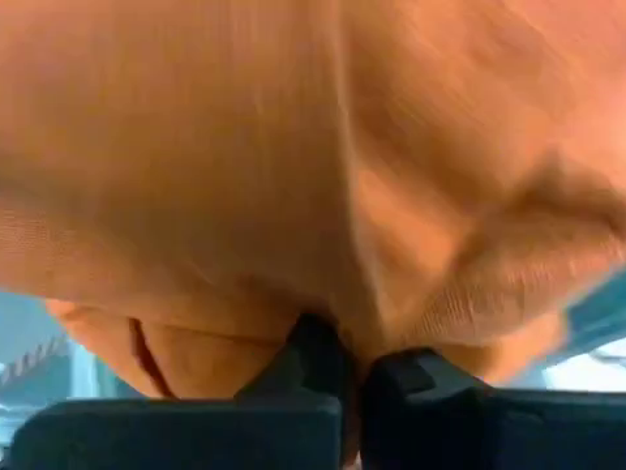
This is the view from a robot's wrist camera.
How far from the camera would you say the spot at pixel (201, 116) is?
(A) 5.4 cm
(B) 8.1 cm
B
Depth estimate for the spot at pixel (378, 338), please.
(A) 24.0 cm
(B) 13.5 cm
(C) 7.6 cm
C
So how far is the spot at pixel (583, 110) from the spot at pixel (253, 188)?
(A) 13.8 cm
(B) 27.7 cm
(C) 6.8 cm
C
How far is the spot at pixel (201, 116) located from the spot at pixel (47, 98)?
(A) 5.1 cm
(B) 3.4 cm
B
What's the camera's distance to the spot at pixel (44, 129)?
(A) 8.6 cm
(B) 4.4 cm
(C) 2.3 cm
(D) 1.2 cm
A
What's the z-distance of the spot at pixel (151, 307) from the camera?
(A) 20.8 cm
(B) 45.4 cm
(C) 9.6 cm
C
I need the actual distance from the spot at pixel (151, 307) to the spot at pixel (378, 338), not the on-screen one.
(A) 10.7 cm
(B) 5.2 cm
B
